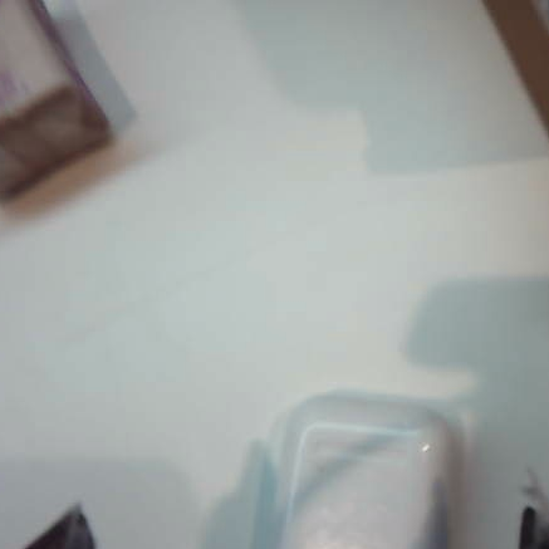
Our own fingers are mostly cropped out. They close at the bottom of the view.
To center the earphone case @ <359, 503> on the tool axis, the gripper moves 1.0 cm to the right and 2.7 cm down.
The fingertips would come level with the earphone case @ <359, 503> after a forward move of 3.0 cm.
